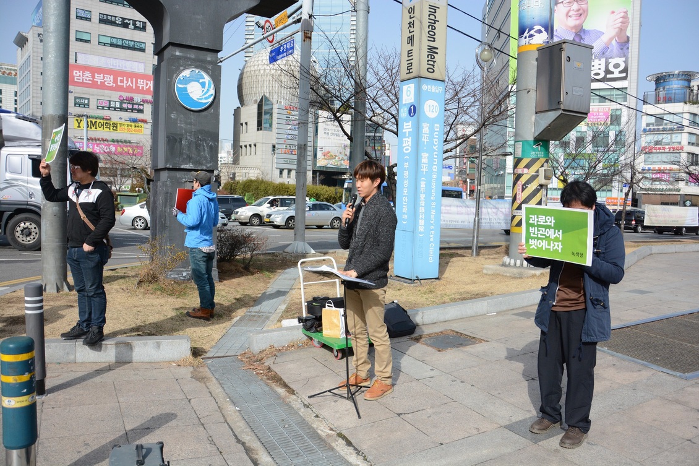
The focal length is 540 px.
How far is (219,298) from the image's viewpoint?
28.5 feet

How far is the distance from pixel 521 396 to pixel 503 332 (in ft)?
7.09

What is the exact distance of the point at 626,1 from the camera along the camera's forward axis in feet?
246

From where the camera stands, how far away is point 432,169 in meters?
9.87

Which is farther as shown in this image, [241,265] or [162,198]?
[241,265]

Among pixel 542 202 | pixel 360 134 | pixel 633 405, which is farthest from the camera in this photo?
pixel 360 134

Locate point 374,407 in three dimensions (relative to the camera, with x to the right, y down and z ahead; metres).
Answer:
(0.21, 1.47, 4.54)

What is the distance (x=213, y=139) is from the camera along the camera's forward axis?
1016 cm

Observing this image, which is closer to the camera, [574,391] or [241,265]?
[574,391]

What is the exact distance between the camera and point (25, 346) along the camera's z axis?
119 inches

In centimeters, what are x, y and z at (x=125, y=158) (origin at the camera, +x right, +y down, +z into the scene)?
(-2620, -870, 6316)

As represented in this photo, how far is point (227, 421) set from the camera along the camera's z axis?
4422mm

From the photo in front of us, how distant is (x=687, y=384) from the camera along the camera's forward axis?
4.97 m

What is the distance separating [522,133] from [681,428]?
8.33m

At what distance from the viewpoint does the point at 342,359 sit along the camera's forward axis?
5758 millimetres

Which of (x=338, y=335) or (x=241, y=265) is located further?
(x=241, y=265)

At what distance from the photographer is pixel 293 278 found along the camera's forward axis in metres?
11.1

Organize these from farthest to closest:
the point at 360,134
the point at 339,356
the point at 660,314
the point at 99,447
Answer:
the point at 360,134, the point at 660,314, the point at 339,356, the point at 99,447

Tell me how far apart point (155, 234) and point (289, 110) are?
9.88m

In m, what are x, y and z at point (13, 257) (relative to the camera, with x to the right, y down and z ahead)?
(-8.02, 0.59, 12.86)

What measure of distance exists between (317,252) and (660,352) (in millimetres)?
10408

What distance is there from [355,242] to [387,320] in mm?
2185

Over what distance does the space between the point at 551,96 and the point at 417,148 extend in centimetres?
314
